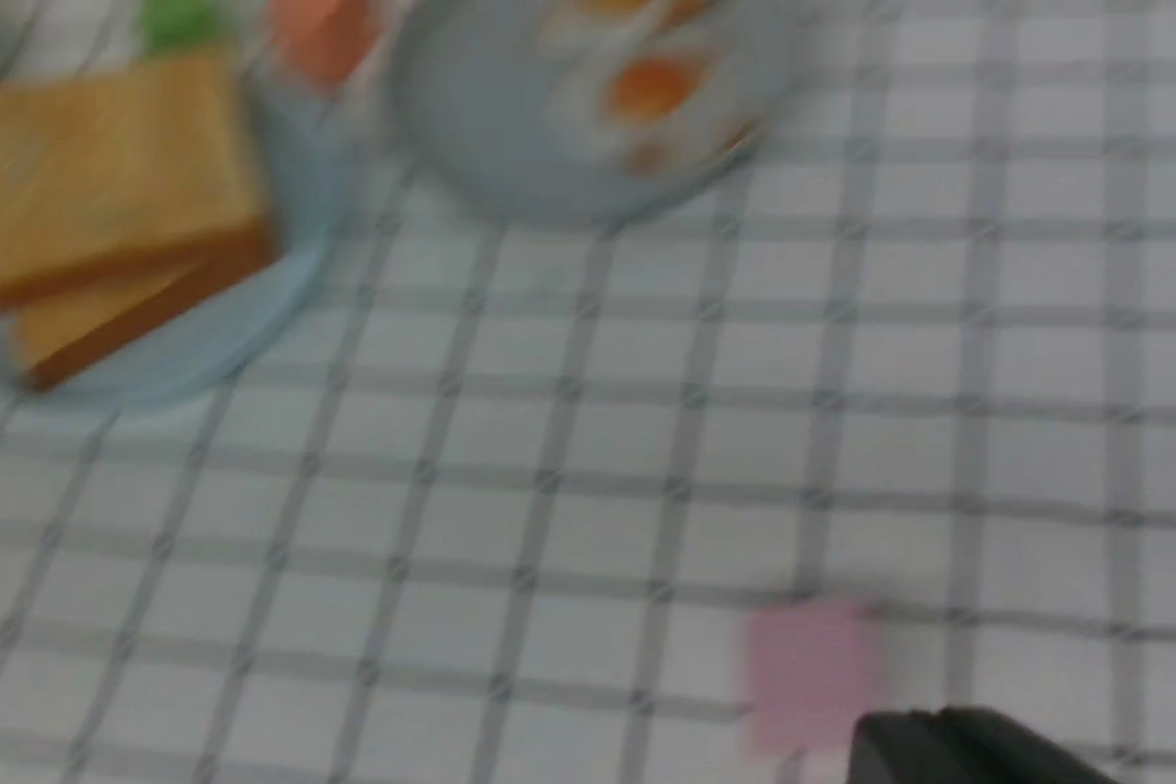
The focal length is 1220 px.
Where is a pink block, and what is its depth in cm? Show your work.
Position in the image: (806, 673)
Endpoints: (808, 600), (822, 753)
Span in pixels = √((822 - 808)² + (753 - 600)²) = 154 px
Actual span ≈ 4.9 cm
Distance from the camera = focal length × actual span / span in pixels = 1220 × 4.9 / 154 = 38.8 cm
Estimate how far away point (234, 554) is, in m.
0.466
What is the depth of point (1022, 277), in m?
0.457
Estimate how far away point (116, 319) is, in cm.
51.8
